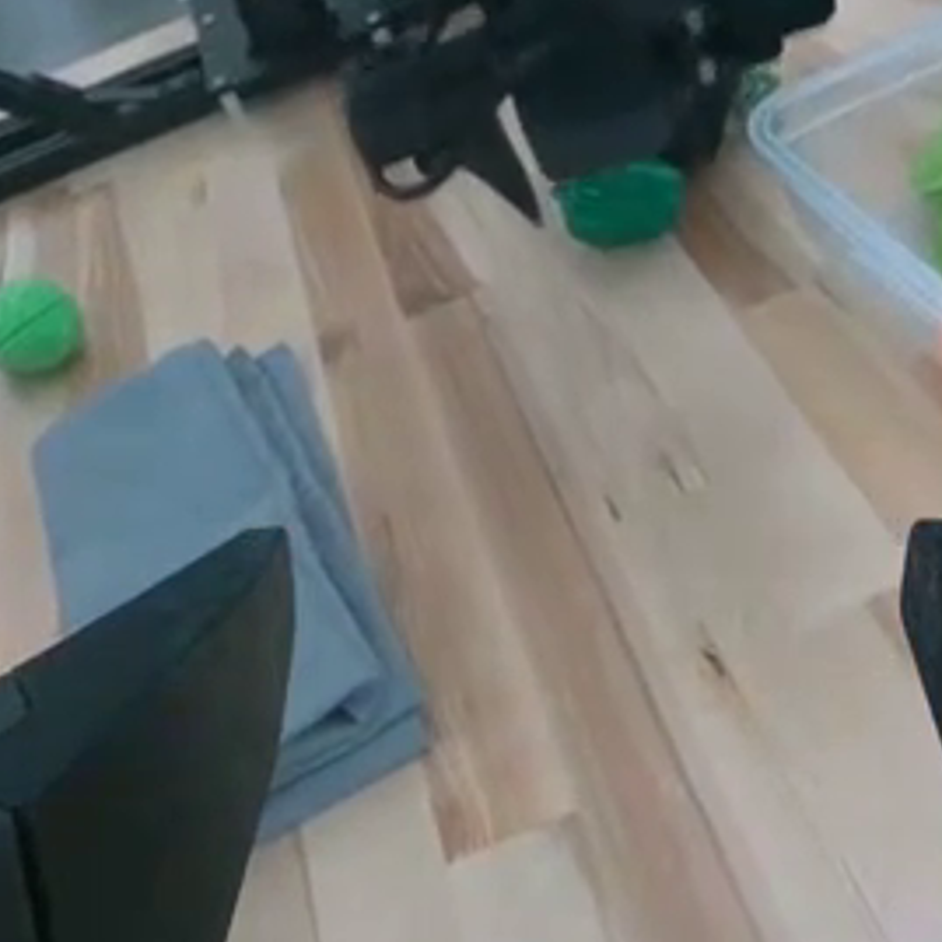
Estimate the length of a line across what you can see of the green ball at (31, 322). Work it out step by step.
Physical size ~ 4.9 cm
Endpoints: (31, 278), (31, 372)
Size in the image = 372 - 278 = 94 px
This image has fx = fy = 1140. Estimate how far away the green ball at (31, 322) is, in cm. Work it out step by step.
Depth = focal length * physical size / size in the image = 1140 * 4.9 / 94 = 59.4 cm
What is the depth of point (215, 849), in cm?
8.5
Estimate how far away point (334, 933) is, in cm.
34.4
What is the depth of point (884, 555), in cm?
38.2
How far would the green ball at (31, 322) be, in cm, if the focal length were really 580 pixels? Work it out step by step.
Depth = focal length * physical size / size in the image = 580 * 4.9 / 94 = 30.2 cm
